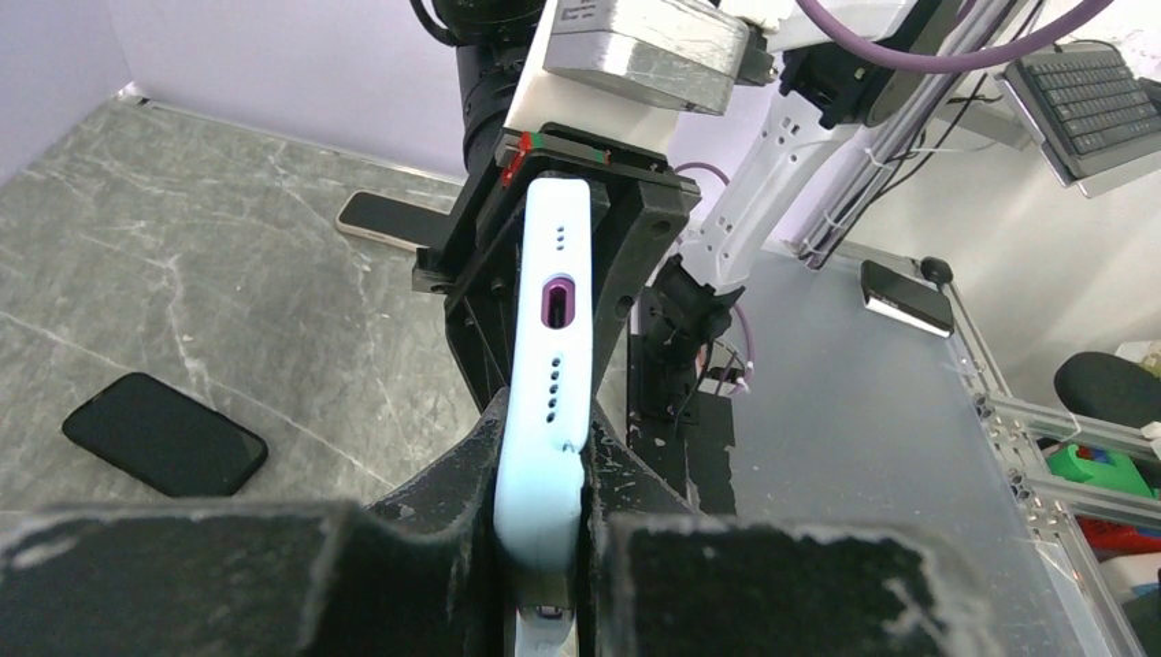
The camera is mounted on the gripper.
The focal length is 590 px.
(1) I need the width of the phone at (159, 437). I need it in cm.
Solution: About 7.8 cm
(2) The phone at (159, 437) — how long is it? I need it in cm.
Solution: About 15.4 cm
